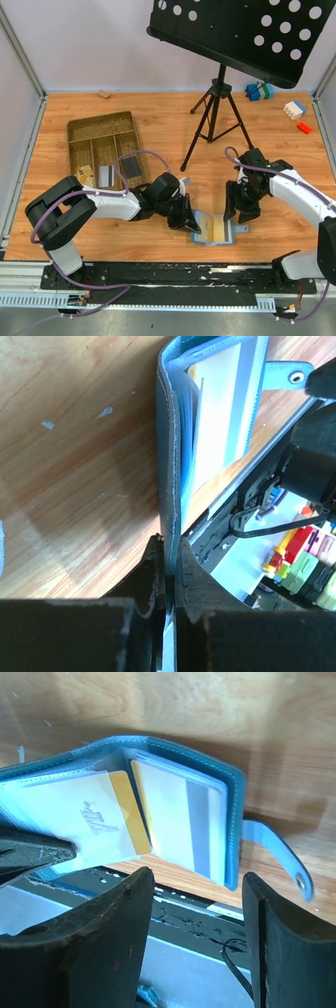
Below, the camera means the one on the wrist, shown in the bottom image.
How far the fingers are from the pale card at [183, 816]? Answer in a sentence. The distance from the fingertips to the pale card at [183, 816] is 0.038 m.
how far left-right is the yellow card at [129, 816] relative to the hand
Answer in a sentence. Seen from the wrist camera, the yellow card at [129, 816] is offset from the fingertips by 0.043 m to the left.
Along the direction of approach, how far does the yellow card at [129, 816] lie ahead of the tips? Answer in a sentence. The remaining forward travel before the fingers are even with the yellow card at [129, 816] is 0.047 m.
